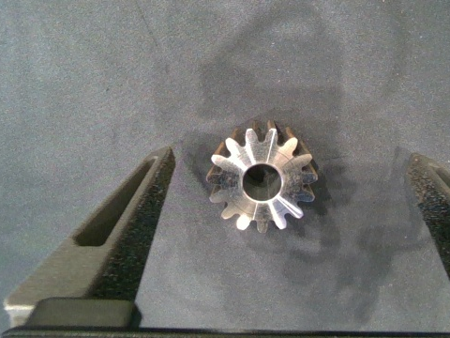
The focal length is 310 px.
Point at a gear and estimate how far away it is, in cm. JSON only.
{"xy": [262, 175], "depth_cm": 12.9}
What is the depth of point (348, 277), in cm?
16.1
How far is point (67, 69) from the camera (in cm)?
12.8
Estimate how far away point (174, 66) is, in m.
0.128
